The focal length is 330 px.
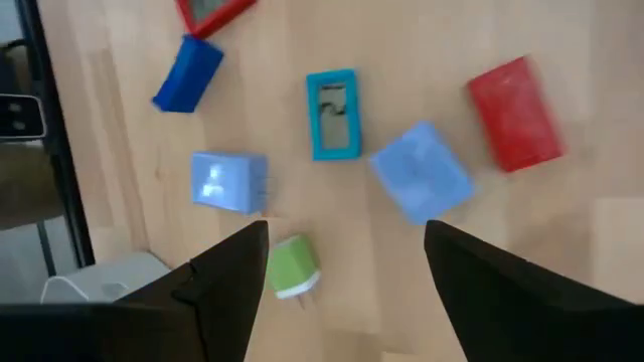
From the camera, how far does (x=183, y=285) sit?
0.06 meters

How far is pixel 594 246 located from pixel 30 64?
0.52m

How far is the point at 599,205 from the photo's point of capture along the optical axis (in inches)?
7.73

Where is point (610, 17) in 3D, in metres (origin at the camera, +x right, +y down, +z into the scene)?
(0.161, -0.089, 0.181)

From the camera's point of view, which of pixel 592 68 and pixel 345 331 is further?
pixel 345 331

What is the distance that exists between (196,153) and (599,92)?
274 millimetres

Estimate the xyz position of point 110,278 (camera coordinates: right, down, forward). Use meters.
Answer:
(-0.180, 0.085, 0.278)

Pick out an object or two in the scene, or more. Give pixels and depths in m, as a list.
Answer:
- light-blue block (420,172): 0.206 m

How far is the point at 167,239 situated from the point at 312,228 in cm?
15.9

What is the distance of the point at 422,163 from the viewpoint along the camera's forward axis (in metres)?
0.20

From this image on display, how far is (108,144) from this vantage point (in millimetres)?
334

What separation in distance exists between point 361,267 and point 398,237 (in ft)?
0.13

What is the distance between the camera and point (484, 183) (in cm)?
21.7

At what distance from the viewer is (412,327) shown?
0.25 meters

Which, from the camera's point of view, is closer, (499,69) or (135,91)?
(499,69)

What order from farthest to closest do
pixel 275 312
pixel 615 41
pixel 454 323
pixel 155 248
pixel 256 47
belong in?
pixel 155 248 → pixel 275 312 → pixel 256 47 → pixel 615 41 → pixel 454 323

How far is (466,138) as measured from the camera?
21.6cm

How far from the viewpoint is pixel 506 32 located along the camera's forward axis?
0.651 ft
